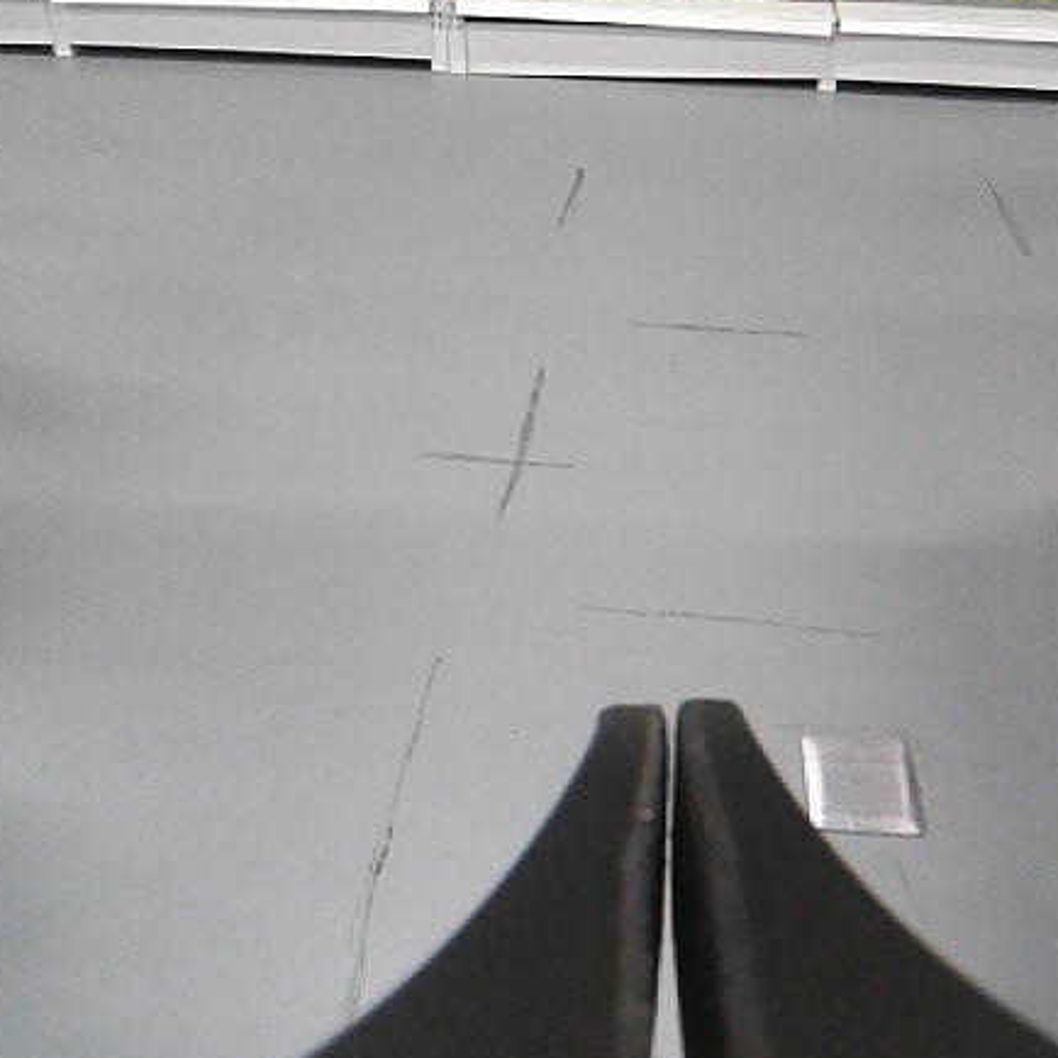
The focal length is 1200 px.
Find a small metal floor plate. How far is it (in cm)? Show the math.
Pixel: (866, 786)
Edges: (805, 784), (917, 784)
Span in the image = 917 − 805 = 112 px
Actual span ≈ 11.5 cm
Depth = focal length × actual span ÷ span in the image = 1200 × 11.5 ÷ 112 = 123.2 cm
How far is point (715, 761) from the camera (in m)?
0.09
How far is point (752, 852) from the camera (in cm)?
7.8
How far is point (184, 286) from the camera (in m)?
2.08
